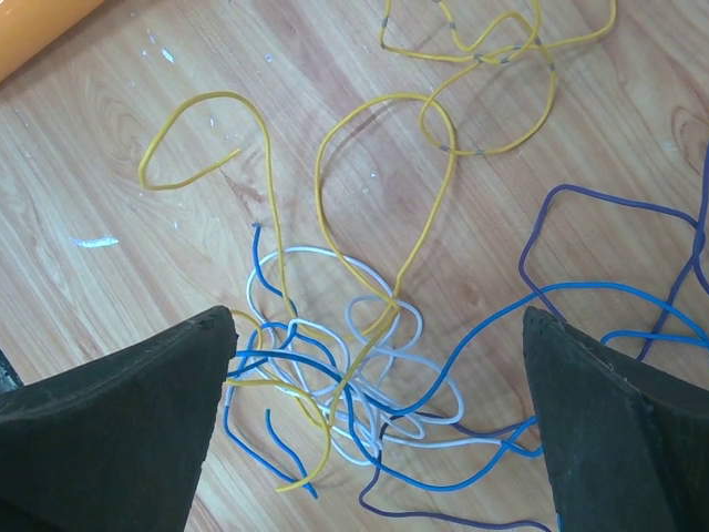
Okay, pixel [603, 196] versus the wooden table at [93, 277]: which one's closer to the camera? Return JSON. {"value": "pixel [603, 196]"}
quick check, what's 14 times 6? 84
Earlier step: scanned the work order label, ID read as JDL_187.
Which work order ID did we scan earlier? JDL_187
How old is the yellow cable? Can't tell from the photo.
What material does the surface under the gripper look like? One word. Wood
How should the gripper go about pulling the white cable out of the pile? Grip it lightly and lift slowly, easing it free of the other strands so nothing tightens into a knot.
